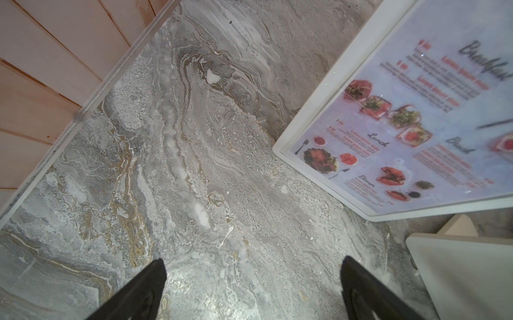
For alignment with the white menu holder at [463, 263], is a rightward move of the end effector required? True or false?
True.
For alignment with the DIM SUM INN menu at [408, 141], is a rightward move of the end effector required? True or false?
True.
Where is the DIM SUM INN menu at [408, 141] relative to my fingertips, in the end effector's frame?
Right 4.8 in / up 1.6 in / forward 2.7 in.
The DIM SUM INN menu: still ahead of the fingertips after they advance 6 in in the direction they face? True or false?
False.
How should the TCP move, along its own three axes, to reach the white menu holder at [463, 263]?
Right 9.4 in / down 3.8 in / forward 2.8 in.
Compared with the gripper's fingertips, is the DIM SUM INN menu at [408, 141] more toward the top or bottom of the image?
Top.
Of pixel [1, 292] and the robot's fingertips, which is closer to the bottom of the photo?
Pixel [1, 292].
